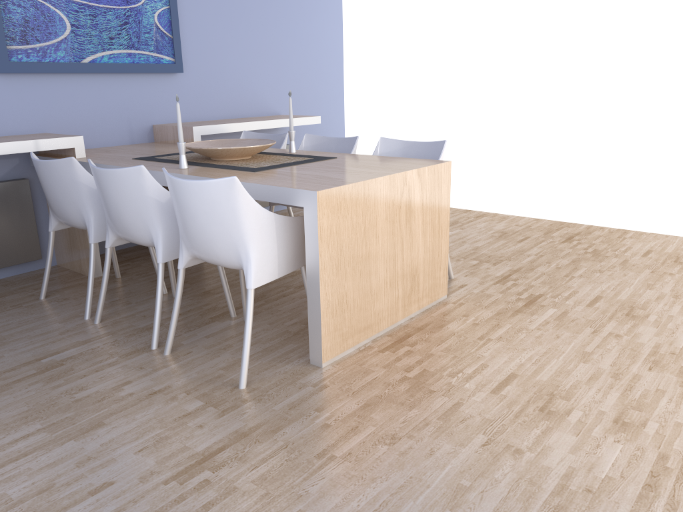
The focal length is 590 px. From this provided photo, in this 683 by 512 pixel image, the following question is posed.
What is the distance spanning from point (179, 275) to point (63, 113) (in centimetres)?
191

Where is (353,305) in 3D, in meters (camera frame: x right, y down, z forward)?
(0.05, 0.21, 2.47)

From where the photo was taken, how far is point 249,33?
4.77 metres

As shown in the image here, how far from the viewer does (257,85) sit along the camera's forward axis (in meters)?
4.92

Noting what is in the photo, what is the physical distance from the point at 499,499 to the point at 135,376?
146 centimetres

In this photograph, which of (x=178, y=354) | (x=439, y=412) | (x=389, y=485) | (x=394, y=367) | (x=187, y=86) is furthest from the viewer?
(x=187, y=86)

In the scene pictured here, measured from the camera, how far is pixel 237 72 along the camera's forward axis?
15.5 feet

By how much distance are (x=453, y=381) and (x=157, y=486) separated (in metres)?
1.12

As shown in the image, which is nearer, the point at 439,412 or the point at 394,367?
the point at 439,412

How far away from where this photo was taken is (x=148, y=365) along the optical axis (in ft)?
7.99

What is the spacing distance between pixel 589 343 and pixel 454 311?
644mm

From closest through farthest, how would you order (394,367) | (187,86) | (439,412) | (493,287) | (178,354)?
(439,412) → (394,367) → (178,354) → (493,287) → (187,86)

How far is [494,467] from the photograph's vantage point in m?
1.74

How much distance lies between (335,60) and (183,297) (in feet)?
10.8

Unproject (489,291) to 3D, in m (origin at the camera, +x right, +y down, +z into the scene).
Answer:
(0.80, 0.19, 3.19)

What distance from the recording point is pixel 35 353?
256 cm

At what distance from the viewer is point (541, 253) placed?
152 inches

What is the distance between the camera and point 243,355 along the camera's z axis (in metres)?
2.23

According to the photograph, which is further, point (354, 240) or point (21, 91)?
point (21, 91)

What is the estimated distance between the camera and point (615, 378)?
2.25 meters

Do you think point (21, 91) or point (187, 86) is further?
point (187, 86)

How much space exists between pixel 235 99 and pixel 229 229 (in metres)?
2.88

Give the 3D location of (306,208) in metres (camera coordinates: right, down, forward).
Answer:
(-0.13, -0.18, 2.23)
